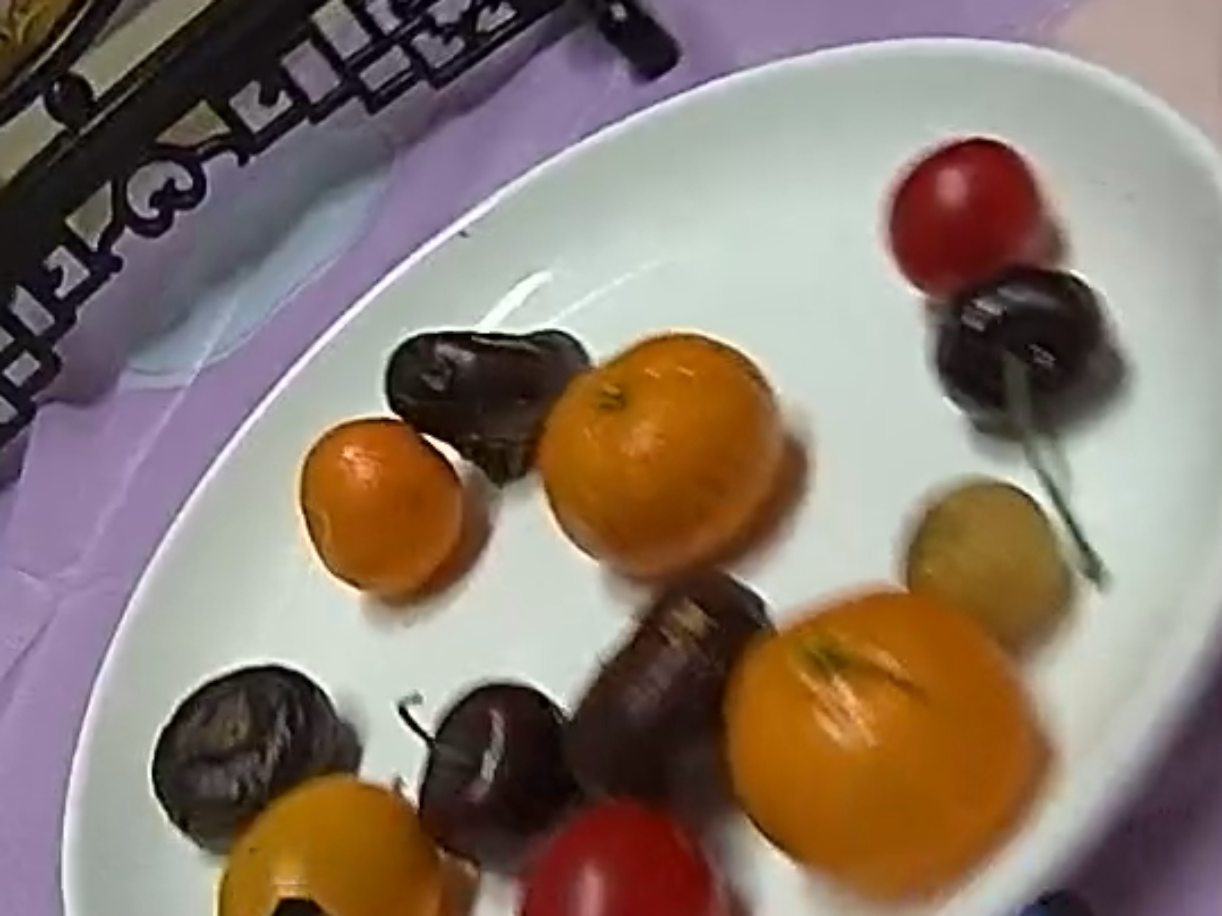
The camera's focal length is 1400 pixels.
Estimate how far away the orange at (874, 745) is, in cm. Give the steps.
Actual size ≈ 3.9 cm
Edge pixels: (775, 845), (987, 633)
Apparent size = √((987 - 775)² + (845 - 633)²) = 300 px
Depth = focal length × actual size / apparent size = 1400 × 3.9 / 300 = 18.2 cm
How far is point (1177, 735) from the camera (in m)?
0.190
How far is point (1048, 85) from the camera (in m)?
0.256
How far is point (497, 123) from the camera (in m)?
0.494
